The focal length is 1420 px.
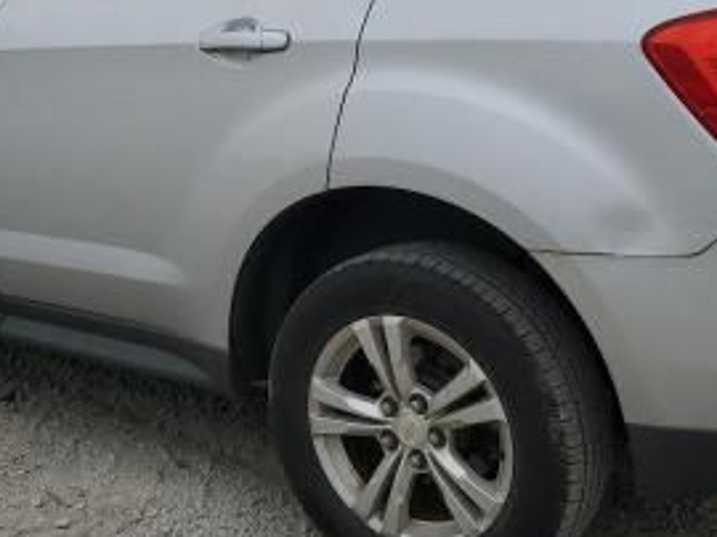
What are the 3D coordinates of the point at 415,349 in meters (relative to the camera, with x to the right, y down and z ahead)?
(0.12, 0.16, 2.97)

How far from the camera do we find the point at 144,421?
13.4ft

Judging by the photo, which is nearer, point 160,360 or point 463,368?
point 463,368

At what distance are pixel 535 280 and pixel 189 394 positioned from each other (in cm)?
169

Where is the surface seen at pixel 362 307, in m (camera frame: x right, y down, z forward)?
(0.01, 0.08, 2.96)

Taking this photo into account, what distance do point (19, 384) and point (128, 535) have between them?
3.64 ft

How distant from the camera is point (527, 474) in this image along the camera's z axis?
2811mm

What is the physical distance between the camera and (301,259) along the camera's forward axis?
10.8 ft

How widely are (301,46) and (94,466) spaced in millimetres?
1367

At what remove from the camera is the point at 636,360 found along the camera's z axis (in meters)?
2.71

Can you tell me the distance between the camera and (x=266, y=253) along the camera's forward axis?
3196 millimetres

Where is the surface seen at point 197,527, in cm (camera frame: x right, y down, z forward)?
(-38, 61, 343)

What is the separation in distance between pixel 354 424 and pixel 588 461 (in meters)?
0.53

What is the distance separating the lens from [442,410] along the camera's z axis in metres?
2.93

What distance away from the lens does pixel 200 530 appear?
342 centimetres

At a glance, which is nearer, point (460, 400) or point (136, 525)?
point (460, 400)

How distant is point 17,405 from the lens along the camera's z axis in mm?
4179

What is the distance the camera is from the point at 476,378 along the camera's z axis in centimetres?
287

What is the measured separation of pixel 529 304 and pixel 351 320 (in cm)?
40

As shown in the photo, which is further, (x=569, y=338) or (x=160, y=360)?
(x=160, y=360)

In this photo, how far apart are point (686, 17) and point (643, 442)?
801 millimetres
